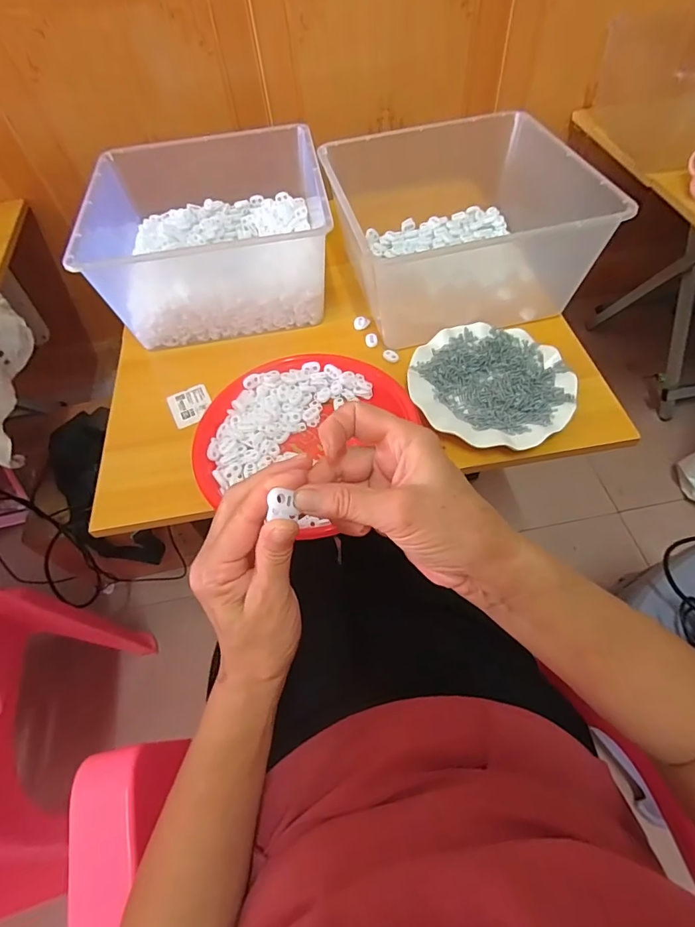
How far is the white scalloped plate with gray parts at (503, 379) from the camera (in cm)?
53.6
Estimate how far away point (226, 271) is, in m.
0.577
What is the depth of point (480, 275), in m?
0.527
